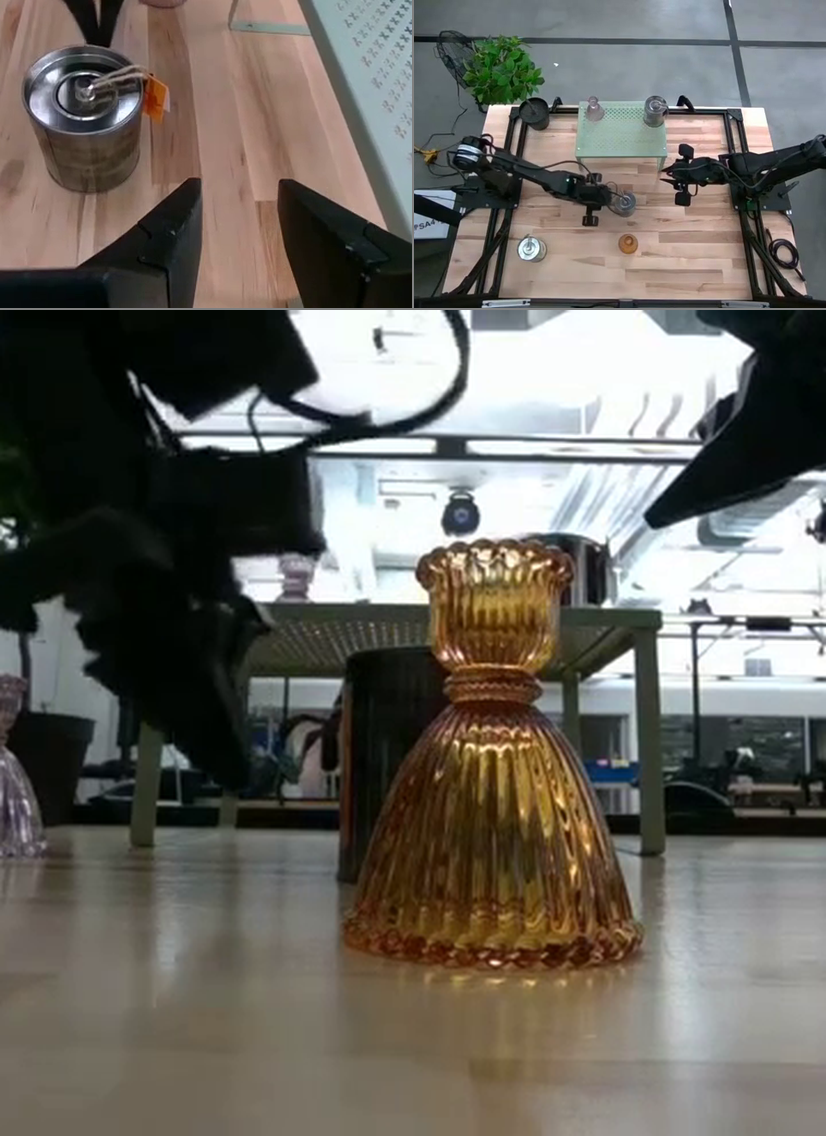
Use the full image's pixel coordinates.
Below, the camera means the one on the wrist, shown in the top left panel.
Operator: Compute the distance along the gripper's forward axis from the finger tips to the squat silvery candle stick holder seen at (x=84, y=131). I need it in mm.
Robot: 105 millimetres
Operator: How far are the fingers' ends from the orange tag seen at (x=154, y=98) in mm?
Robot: 176 millimetres
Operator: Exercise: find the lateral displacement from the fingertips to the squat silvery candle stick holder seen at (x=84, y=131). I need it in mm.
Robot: Left: 89 millimetres
